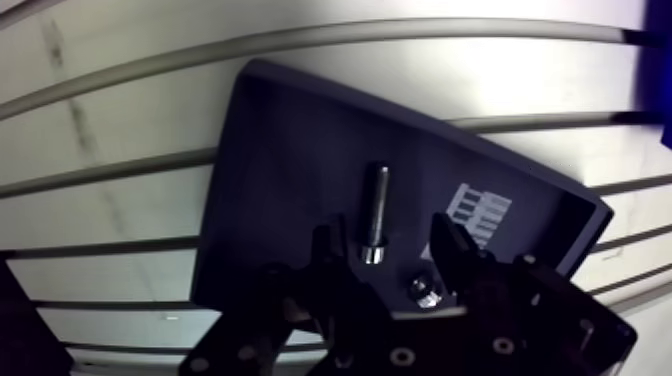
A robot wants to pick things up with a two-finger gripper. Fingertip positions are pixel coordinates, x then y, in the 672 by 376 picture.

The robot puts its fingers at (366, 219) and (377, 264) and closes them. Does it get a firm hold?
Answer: No

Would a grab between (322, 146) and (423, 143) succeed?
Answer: No

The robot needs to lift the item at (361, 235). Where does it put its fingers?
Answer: [[364, 266], [390, 140]]

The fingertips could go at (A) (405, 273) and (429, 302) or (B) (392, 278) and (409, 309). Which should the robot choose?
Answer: A

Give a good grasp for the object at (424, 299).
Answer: [[398, 256], [435, 315]]

